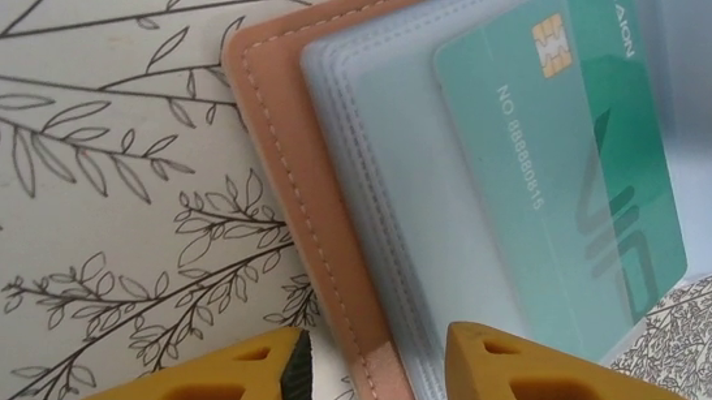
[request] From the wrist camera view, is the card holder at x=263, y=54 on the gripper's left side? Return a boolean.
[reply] true
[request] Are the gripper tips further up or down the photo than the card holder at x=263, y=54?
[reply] In the photo, the gripper tips appear further down.
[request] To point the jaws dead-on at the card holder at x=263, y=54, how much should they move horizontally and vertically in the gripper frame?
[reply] You'd move 1.9 centimeters left and 5.1 centimeters up.
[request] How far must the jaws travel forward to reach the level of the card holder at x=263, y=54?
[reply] It's 1.4 centimeters.
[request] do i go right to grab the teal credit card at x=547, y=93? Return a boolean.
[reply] true
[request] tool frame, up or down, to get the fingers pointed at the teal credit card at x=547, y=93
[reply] Shift up.
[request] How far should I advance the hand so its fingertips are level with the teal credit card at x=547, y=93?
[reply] The teal credit card at x=547, y=93: 2.7 centimeters.
